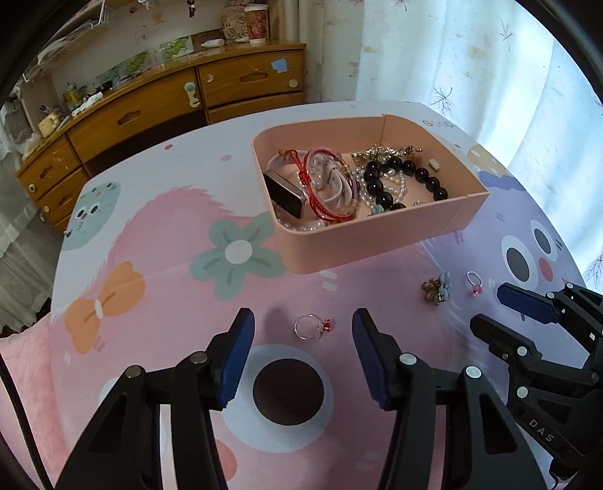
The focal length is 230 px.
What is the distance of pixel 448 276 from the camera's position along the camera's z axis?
14.2 centimetres

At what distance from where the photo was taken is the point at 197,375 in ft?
0.210

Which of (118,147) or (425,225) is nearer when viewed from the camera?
(425,225)

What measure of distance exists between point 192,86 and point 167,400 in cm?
76.4

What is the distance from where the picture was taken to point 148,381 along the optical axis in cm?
6.3

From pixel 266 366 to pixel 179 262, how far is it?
104 mm

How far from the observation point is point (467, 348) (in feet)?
0.413

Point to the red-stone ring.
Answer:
(312,327)

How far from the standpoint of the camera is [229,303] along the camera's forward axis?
0.487 ft

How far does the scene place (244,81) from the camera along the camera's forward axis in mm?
559

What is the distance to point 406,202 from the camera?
195 millimetres

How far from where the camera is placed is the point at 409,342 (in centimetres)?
13.3

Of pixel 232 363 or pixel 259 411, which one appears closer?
pixel 232 363

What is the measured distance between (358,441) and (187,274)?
16.3 cm

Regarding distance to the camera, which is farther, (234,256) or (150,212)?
(150,212)

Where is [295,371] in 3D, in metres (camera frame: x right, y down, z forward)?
(-0.003, 0.068, 0.126)

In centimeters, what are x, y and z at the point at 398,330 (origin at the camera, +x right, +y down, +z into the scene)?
(6.5, 4.9, 13.7)

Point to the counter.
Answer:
(158, 210)

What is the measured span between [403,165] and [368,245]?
12.2 centimetres
